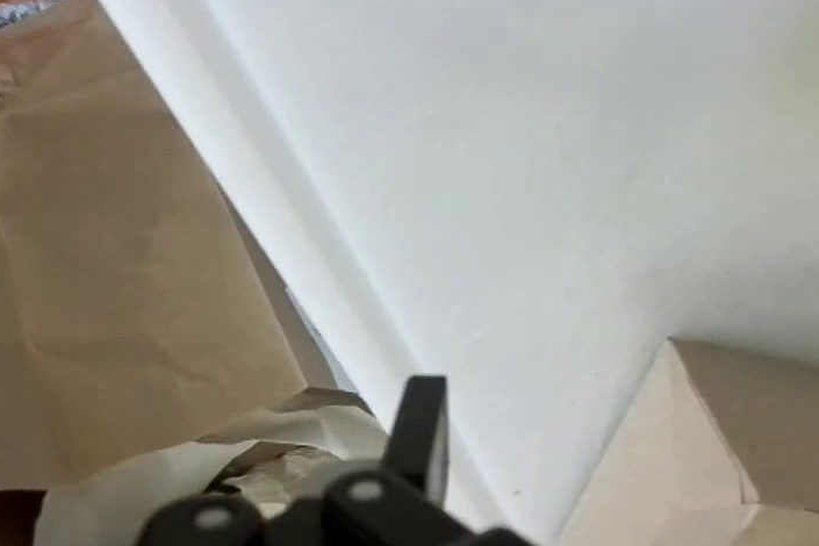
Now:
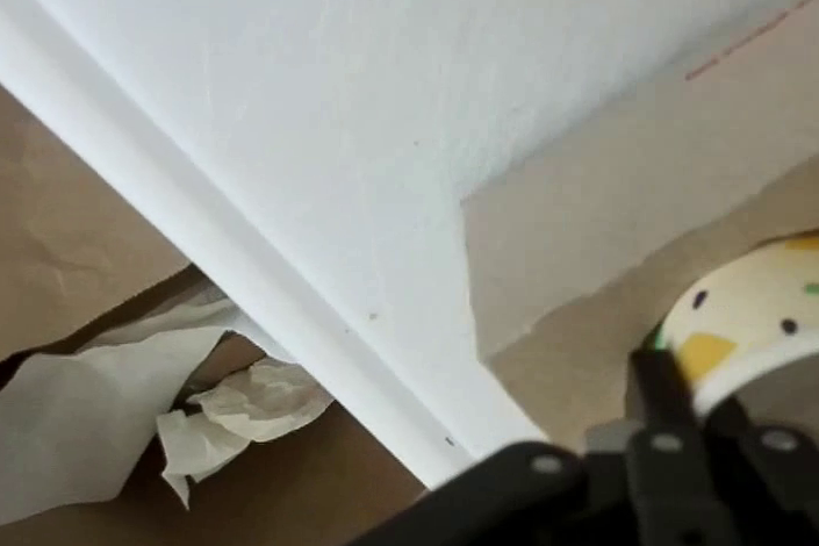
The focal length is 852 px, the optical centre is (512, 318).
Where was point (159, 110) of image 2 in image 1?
[410, 331]
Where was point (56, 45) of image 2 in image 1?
[351, 280]
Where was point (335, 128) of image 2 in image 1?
[538, 358]
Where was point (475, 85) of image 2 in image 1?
[653, 340]
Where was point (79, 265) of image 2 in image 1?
[200, 376]
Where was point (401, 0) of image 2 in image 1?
[619, 279]
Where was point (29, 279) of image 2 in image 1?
[153, 384]
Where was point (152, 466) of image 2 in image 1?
hidden
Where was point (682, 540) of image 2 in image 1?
on the gripper
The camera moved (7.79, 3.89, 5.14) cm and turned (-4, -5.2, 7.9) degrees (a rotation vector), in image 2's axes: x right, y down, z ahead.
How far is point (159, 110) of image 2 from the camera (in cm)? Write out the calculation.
Match in image 1: (410, 331)
Lens distortion: small
Corrected for the turn = (410, 331) rotated by (4, 5.2, -7.9) degrees = (486, 280)
Disparity in x = 486 - 159 = 327 px
Pixels from centre = 486 - 512 = -26 px
Depth = (focal length × move right - pixels from centre × move ahead) / disparity = (852 × 7.79 - (-26) × 5.14) / 327 = (6637.08 - (-133.64)) / 327 = 6770.72 / 327 = 20.7 cm
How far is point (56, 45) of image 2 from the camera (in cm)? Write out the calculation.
Match in image 1: (351, 280)
Lens distortion: small
Corrected for the turn = (351, 280) rotated by (4, 5.2, -7.9) degrees = (421, 238)
Disparity in x = 421 - 56 = 365 px
Pixels from centre = 421 - 512 = -91 px
Depth = (focal length × move right - pixels from centre × move ahead) / disparity = (852 × 7.79 - (-91) × 5.14) / 365 = (6637.08 - (-467.74)) / 365 = 7104.82 / 365 = 19.5 cm
